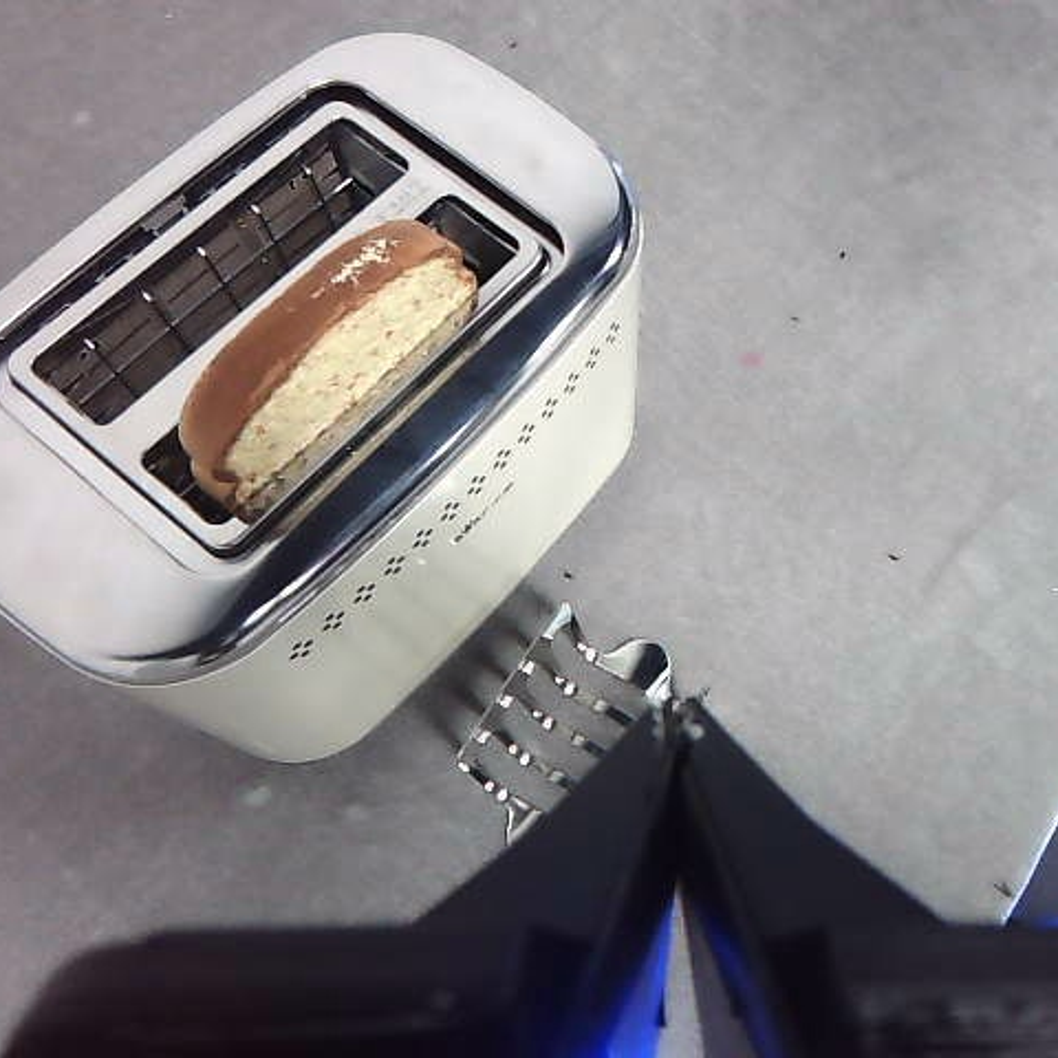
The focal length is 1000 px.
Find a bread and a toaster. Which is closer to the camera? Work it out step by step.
Bread: at (331, 364), depth ≈ 29.2 cm
Toaster: at (397, 598), depth ≈ 36.4 cm
Compare the depths: 29.2 < 36.4
Closer to the camera: bread
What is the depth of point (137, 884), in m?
0.436
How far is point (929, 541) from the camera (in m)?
0.513
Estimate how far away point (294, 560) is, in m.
0.307
